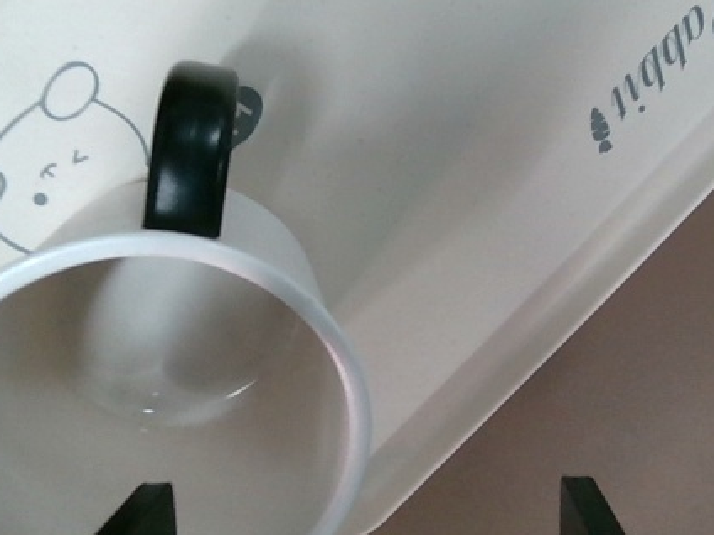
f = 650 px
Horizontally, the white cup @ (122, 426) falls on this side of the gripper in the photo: left
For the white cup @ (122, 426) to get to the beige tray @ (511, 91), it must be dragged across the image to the right.
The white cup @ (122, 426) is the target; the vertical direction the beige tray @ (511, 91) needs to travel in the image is down.
